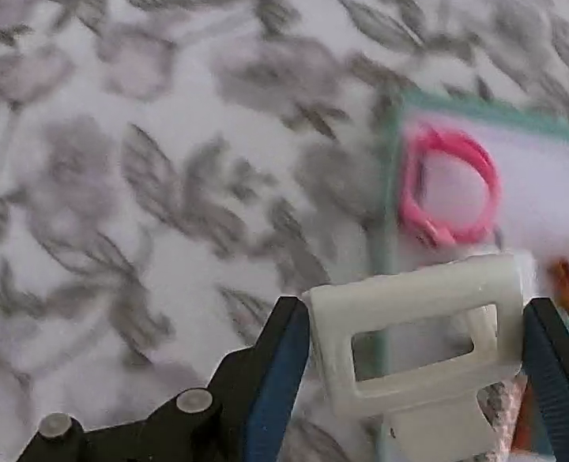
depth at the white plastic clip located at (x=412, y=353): 0.22 meters
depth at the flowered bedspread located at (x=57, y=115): 0.25 meters
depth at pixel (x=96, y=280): 0.22 meters
